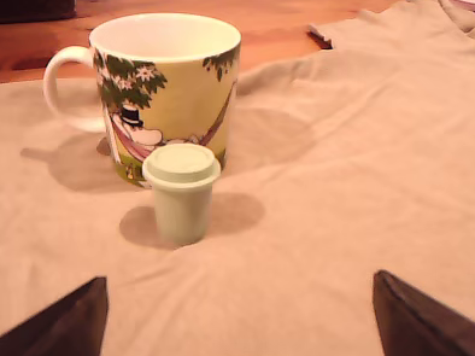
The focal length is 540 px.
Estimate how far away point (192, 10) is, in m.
0.63
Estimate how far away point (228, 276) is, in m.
0.24
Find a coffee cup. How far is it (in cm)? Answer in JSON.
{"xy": [166, 93], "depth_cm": 27.2}
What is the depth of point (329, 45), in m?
0.53
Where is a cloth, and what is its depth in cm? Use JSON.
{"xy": [405, 202], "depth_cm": 30.0}
